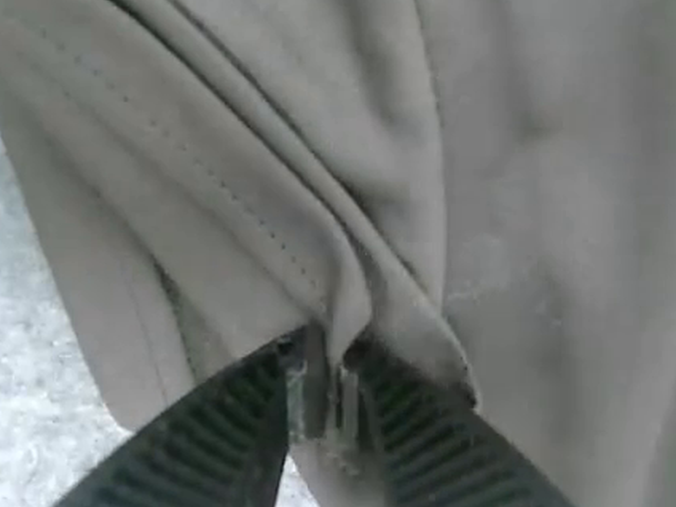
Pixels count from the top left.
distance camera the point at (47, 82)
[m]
Approximately 0.10 metres
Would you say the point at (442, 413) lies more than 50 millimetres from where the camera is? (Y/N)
Y
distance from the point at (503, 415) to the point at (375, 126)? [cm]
Approximately 6 centimetres
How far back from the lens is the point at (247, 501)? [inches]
Approximately 4 inches
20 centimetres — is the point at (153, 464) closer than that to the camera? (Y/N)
Y
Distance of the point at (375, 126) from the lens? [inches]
Approximately 4 inches
